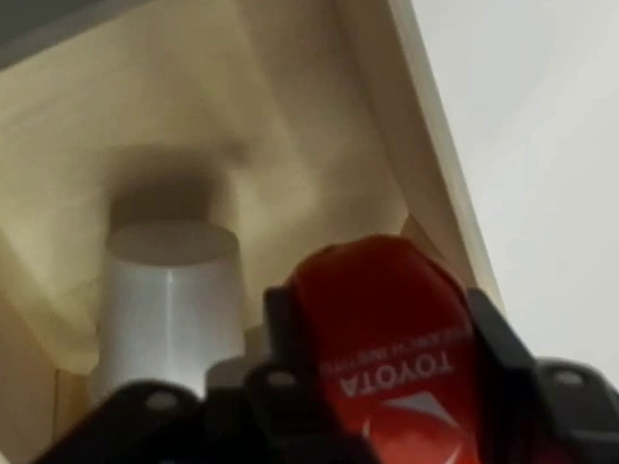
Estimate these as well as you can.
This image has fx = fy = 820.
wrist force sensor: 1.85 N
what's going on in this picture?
a gripper is over a wooden box or drawer with a cup-like thing inside, and there's a rounded object with toyota printed on it at the fingers.

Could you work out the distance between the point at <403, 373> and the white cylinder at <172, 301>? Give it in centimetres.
Best guess: 7.7 cm.

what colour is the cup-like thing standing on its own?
it's white.

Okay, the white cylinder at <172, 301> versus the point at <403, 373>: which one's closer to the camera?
Pretty sure it's the point at <403, 373>.

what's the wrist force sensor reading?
it's reading 1.85 N.

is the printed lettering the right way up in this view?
no, it's upside down.

